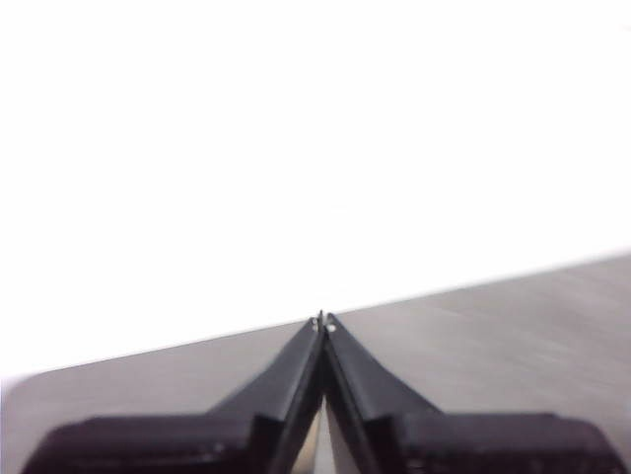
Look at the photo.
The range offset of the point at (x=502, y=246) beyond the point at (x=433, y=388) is 26 centimeters.
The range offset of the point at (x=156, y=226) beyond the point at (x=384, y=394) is 61 centimeters.
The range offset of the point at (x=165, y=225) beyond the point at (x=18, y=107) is 11 centimeters.
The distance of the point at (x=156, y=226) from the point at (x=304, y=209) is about 24 centimeters.
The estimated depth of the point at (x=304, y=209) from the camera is 75 centimeters.
